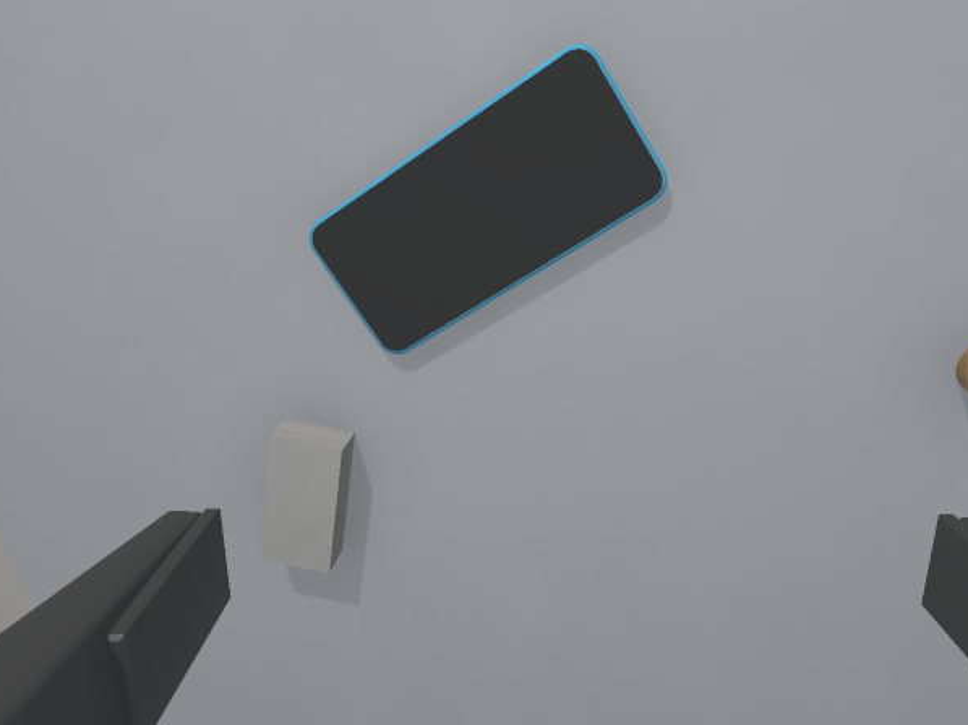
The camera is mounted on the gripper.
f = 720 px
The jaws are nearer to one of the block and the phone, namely the phone.
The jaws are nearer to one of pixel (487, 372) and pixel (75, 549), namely pixel (487, 372).
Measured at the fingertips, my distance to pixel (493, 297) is 8.8 inches.
